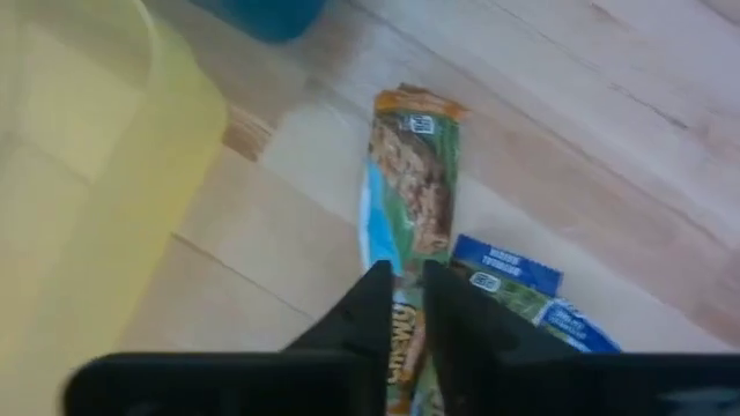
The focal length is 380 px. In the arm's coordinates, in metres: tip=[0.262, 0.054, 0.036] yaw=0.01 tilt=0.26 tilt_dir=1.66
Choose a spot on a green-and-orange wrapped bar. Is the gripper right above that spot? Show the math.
Green-and-orange wrapped bar: pixel (413, 191)
Where the gripper would land: (401, 253)
Offset right in the image ≈ 0.004 m
Offset up in the image ≈ 0.023 m
Image right, in the arm's axes = (cos(yaw), sin(yaw)) = (cos(0.01), sin(0.01)) = (1.000, 0.010)
Image up, in the arm's axes = (-sin(yaw), cos(yaw)) = (-0.010, 1.000)
Move = offset right × image right + offset up × image up = 0.004 × (1.000, 0.010) + 0.023 × (-0.010, 1.000) = (0.004, 0.023) m
Target = tip + move = (0.262, 0.054) + (0.004, 0.023) = (0.266, 0.077) m
Distance to move = √(0.004² + 0.023²) = 0.023 m
Lined up (within 0.02 m)? 0.023 ≥ 0.02, so no
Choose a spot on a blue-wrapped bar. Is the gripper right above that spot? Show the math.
Blue-wrapped bar: pixel (520, 290)
Where the gripper would land: (401, 253)
Offset right in the image ≈ 0.047 m
Offset up in the image ≈ -0.014 m
Image right, in the arm's axes = (cos(yaw), sin(yaw)) = (cos(0.01), sin(0.01)) = (1.000, 0.010)
Image up, in the arm's axes = (-sin(yaw), cos(yaw)) = (-0.010, 1.000)
Move = offset right × image right + offset up × image up = 0.047 × (1.000, 0.010) + (-0.014) × (-0.010, 1.000) = (0.047, -0.014) m
Target = tip + move = (0.262, 0.054) + (0.047, -0.014) = (0.309, 0.040) m
Distance to move = √(0.047² + (-0.014)²) = 0.049 m
Lined up (within 0.02 m)? 0.049 ≥ 0.02, so no
